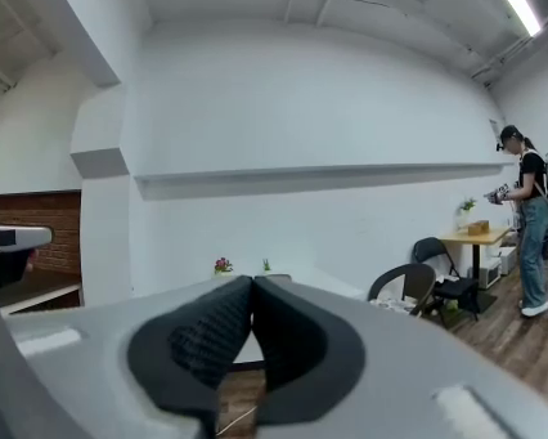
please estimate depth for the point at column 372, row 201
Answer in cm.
approximately 162.2 centimetres
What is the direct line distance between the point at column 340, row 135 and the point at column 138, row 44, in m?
approximately 1.911 metres
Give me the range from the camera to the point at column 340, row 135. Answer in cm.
approximately 140.2 centimetres
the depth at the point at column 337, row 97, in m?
approximately 1.423 metres
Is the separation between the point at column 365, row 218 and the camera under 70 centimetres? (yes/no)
no
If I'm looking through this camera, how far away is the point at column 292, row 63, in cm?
approximately 135.5 centimetres
